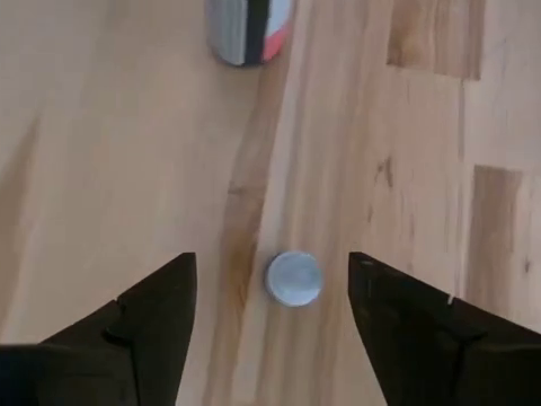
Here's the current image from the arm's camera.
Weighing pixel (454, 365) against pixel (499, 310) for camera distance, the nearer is pixel (454, 365).
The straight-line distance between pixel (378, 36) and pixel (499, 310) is 0.129 metres.
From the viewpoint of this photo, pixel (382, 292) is 0.085 metres away.
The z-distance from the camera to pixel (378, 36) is 0.172 metres.
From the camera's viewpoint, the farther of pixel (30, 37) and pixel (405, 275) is pixel (30, 37).
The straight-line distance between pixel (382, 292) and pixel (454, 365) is 0.024 metres.
